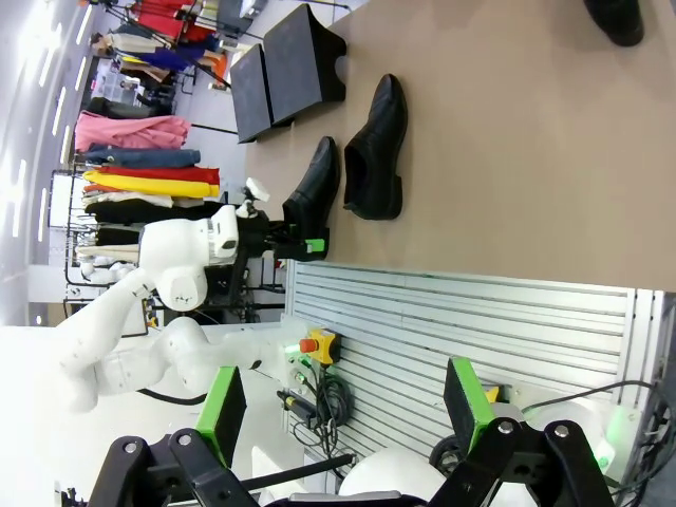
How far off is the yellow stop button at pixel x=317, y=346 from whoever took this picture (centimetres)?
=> 98.9 cm
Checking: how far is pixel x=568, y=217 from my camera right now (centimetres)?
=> 42.4 cm
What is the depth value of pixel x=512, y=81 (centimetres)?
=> 47.6 cm
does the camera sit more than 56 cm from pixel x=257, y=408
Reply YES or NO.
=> YES
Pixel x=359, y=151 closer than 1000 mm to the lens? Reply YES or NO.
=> YES
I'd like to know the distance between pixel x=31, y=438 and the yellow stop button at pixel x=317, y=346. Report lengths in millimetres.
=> 1023 mm
